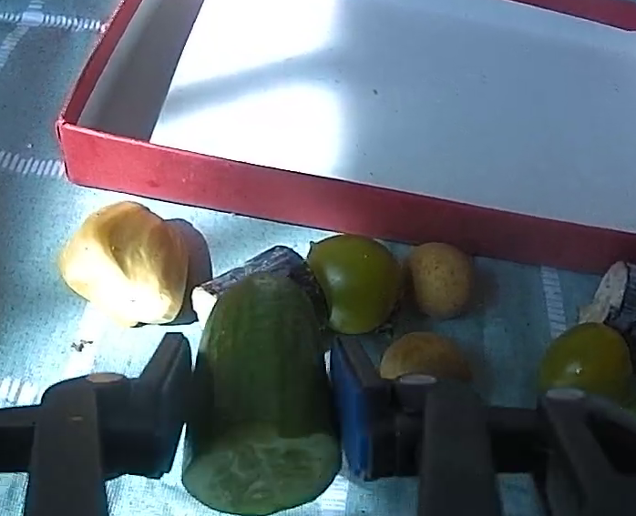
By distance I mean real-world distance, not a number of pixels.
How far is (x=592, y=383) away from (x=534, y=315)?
1.91 inches

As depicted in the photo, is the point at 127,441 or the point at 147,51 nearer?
the point at 127,441

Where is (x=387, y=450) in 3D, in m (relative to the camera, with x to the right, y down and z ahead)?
(0.011, 0.031, 0.105)

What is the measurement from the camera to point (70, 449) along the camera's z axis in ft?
0.262

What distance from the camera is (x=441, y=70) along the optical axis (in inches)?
13.66

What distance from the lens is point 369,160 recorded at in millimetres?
299

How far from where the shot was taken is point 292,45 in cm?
34.1

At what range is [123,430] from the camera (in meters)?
0.098

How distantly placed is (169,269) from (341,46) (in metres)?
0.173

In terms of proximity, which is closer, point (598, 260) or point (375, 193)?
point (375, 193)

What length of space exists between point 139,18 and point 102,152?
11.1 centimetres

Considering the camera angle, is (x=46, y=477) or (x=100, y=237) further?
(x=100, y=237)

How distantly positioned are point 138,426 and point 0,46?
283 mm

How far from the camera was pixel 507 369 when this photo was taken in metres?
0.249

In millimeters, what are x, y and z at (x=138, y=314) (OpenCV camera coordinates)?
(-61, 20, 228)

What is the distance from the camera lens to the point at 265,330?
0.143 m

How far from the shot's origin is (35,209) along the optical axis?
10.17 inches

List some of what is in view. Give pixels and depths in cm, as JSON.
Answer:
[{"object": "red box", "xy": [375, 206], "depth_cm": 25.5}]
